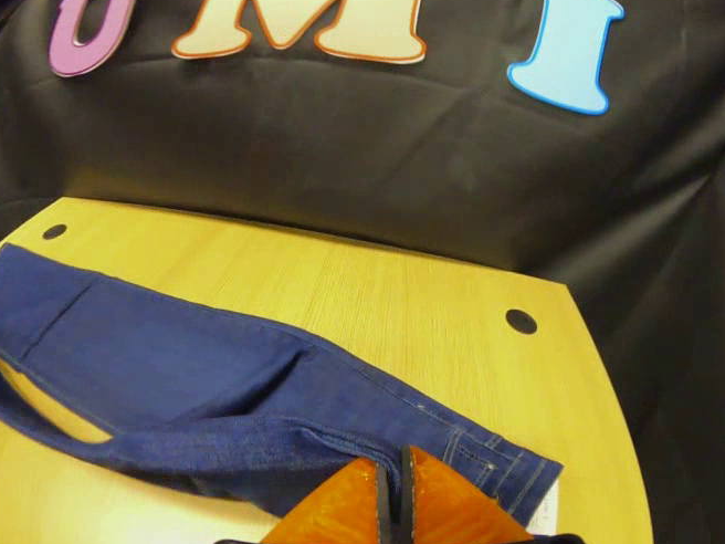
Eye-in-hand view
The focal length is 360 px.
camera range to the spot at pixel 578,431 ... 0.331 m
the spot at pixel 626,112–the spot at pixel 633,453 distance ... 0.610 m
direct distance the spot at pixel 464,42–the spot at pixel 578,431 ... 0.620 m
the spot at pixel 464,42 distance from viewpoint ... 0.406 m
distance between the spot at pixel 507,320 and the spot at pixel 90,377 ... 0.556 m
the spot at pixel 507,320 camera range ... 0.498 m
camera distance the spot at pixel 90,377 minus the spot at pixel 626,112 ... -0.151 m
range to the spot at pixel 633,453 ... 0.296 m
